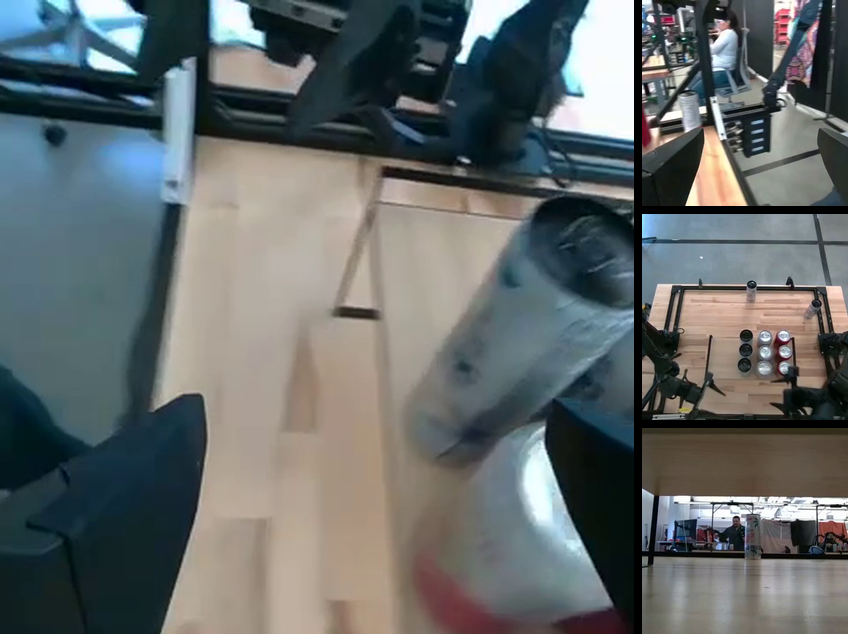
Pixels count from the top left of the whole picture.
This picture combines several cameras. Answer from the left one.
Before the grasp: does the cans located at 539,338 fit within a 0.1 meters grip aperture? Yes
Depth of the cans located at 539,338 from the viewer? 21.7 centimeters
